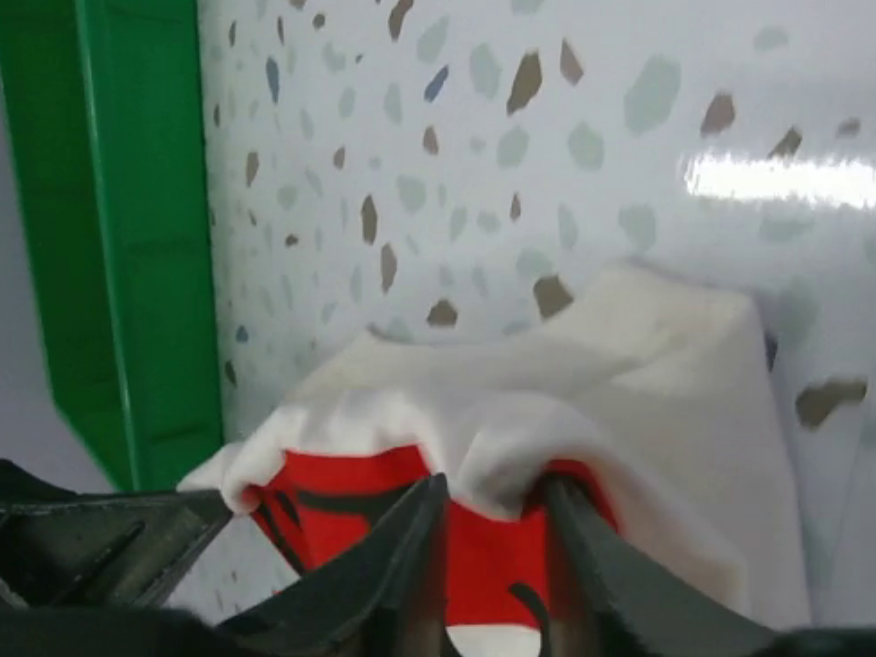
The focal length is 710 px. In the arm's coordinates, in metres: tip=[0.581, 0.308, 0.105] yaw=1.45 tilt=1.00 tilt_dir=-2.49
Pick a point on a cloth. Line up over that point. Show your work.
Cloth: at (636, 394)
Spot straight below the gripper: (494, 485)
Offset right in the picture ≈ 0.000 m
Offset up in the picture ≈ 0.013 m
Picture right, in the arm's axes = (cos(yaw), sin(yaw)) = (cos(1.45), sin(1.45)) = (0.121, 0.993)
Picture up, in the arm's axes = (-sin(yaw), cos(yaw)) = (-0.993, 0.121)
Move = offset right · picture right + offset up · picture up = 0.000 · (0.121, 0.993) + 0.013 · (-0.993, 0.121) = (-0.013, 0.002) m
Goal = tip + move = (0.581, 0.308) + (-0.013, 0.002) = (0.568, 0.310) m
Length of the move = √((-0.013)² + 0.002²) = 0.013 m
Lined up before the move (within 0.02 m)? 0.013 < 0.02, so yes
